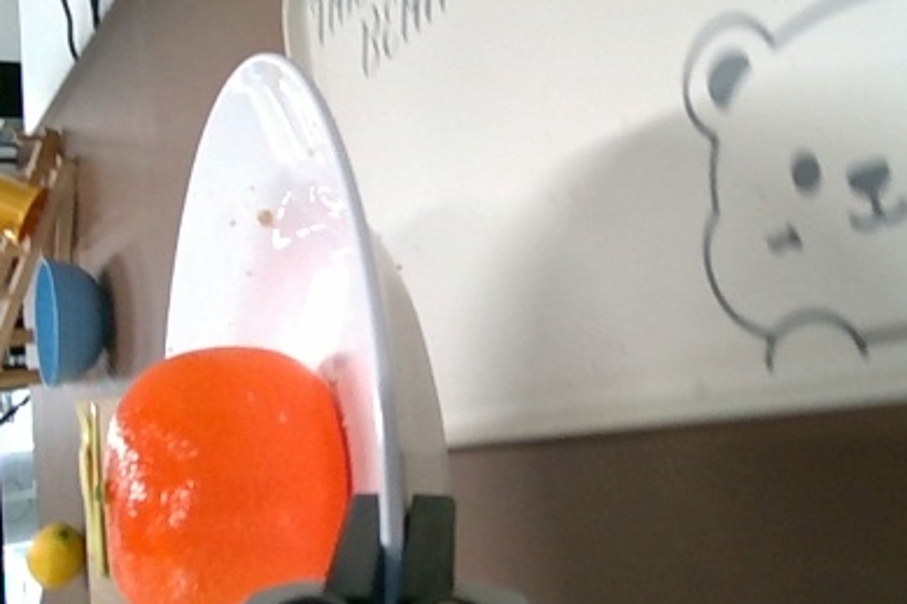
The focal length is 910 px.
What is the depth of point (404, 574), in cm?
13.2
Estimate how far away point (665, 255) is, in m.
0.285
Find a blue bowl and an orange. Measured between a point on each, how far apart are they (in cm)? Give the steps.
Blue bowl: at (73, 311), depth ≈ 89.8 cm
Orange: at (229, 474), depth ≈ 21.1 cm
Offset in the image plane ≈ 33.7 cm
Depth offset = 89.8 - 21.1 = 68.7 cm
Total distance = sqrt(offset in the image plane^2 + depth offset^2) = sqrt(33.7^2 + 68.7^2) = 76.5 cm
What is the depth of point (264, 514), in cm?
21.2
